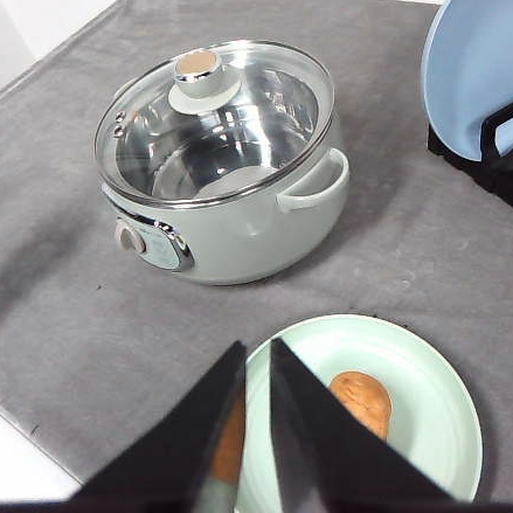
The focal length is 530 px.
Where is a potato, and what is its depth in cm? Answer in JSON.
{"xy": [361, 403], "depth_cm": 39.0}
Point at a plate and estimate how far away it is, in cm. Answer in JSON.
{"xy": [434, 431], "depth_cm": 41.0}
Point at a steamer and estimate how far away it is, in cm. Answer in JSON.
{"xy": [224, 174], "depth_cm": 61.3}
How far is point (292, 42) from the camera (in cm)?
82.0
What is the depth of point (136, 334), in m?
0.536
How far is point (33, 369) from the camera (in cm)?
53.5
